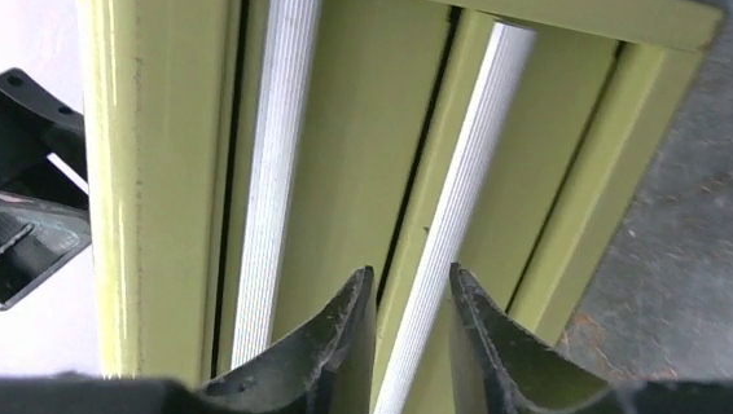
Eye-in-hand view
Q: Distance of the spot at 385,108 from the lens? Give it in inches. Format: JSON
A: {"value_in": 7.0}
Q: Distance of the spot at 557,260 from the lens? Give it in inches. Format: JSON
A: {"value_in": 8.5}
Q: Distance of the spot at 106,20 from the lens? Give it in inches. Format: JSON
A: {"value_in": 5.5}
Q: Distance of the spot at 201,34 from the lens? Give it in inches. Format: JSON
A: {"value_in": 5.6}
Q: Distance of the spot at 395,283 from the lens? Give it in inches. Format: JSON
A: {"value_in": 8.3}
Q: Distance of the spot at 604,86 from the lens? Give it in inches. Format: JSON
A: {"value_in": 7.4}
